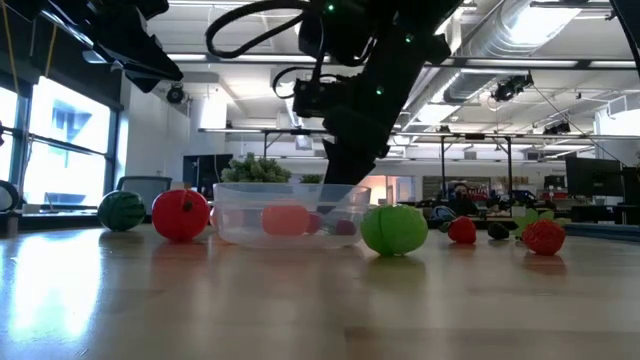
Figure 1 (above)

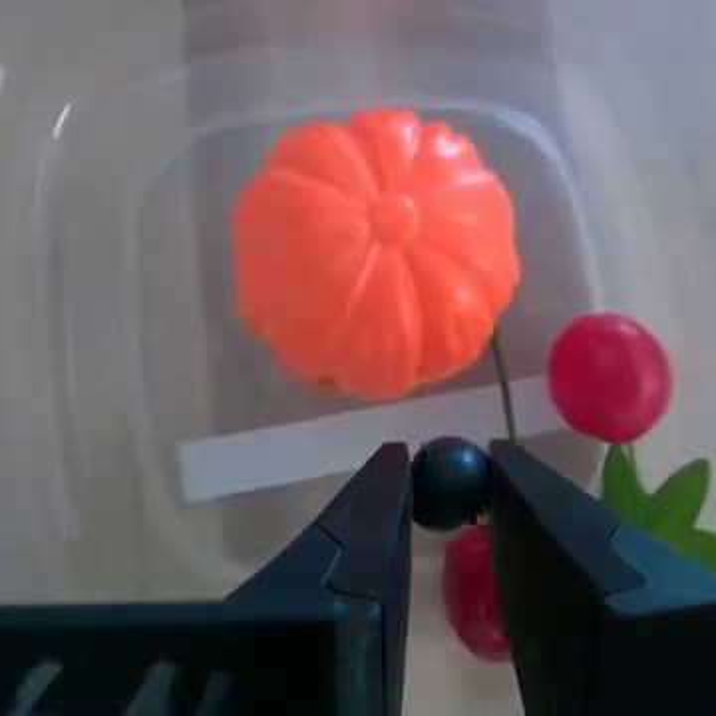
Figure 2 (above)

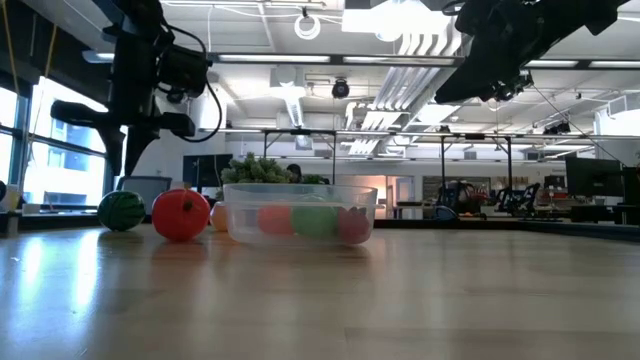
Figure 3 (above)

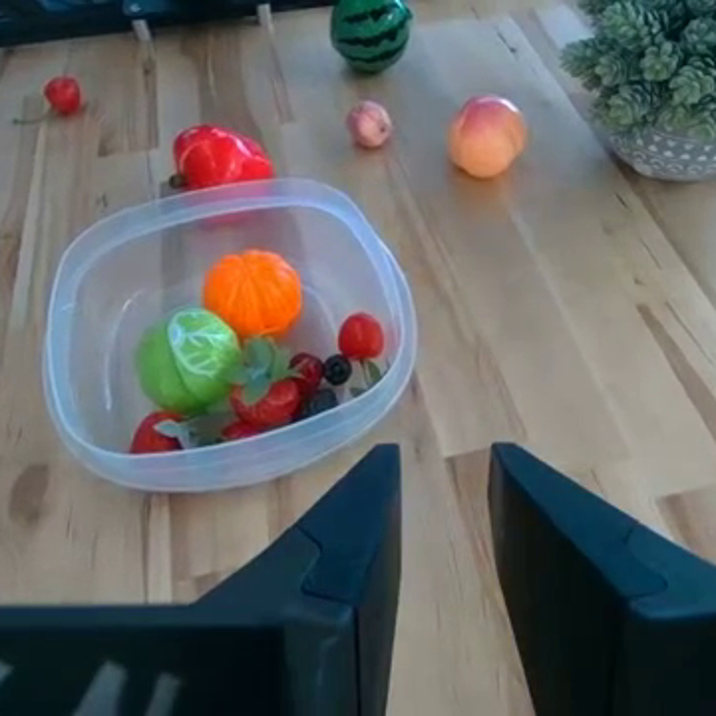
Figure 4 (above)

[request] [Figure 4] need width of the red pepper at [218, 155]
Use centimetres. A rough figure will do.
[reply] roughly 5 centimeters
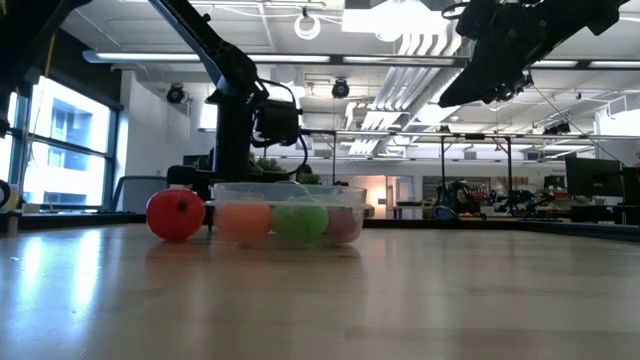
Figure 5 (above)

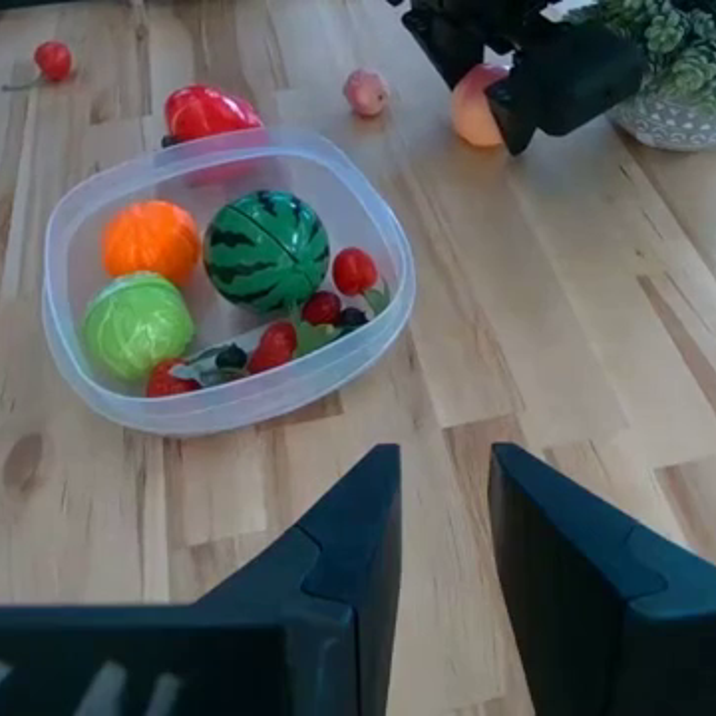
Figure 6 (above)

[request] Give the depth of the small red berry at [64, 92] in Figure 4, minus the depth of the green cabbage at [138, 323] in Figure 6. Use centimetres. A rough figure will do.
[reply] 19 centimeters
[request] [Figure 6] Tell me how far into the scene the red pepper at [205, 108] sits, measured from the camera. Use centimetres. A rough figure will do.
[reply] roughly 38 centimeters
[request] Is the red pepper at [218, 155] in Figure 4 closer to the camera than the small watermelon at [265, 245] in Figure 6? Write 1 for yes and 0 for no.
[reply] 0
